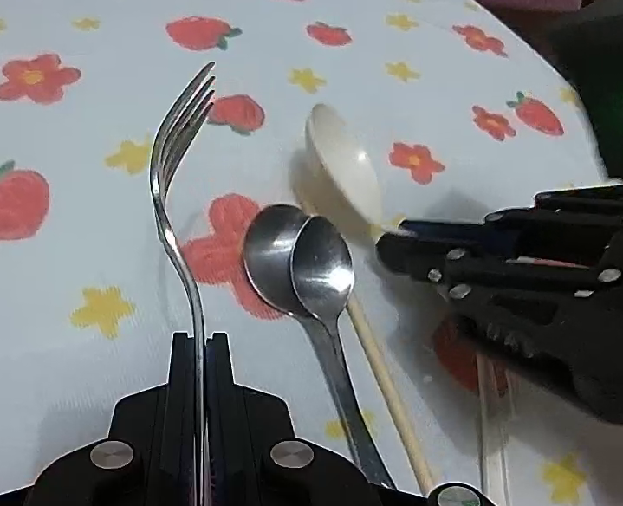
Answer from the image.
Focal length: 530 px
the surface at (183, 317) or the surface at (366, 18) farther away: surface at (366, 18)
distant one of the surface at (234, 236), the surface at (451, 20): surface at (451, 20)
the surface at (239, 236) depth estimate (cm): 25.2
